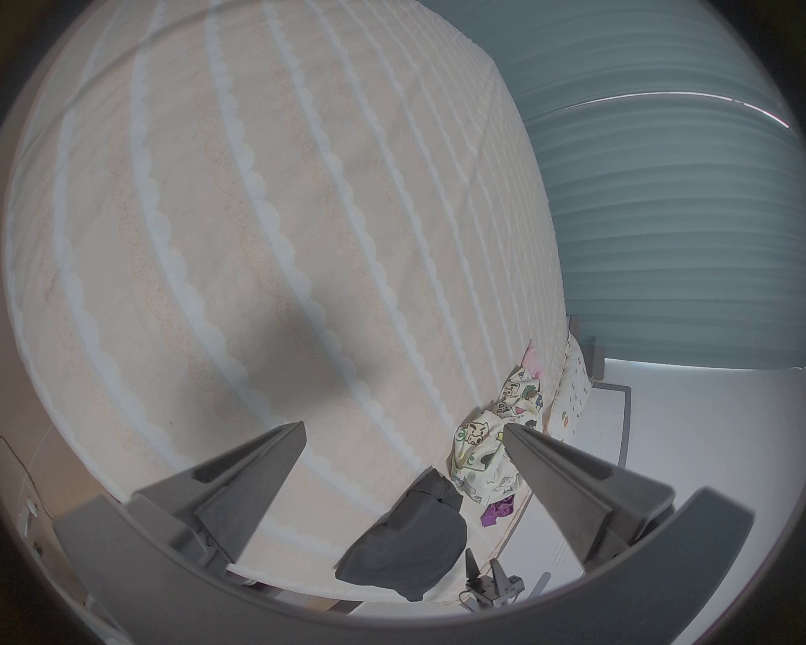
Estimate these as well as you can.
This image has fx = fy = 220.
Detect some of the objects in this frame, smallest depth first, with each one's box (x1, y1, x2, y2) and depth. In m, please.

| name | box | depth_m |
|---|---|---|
| white patterned cloth | [451, 366, 543, 509] | 0.267 |
| purple cloth | [481, 494, 515, 527] | 0.468 |
| pink cloth | [521, 339, 544, 379] | 0.510 |

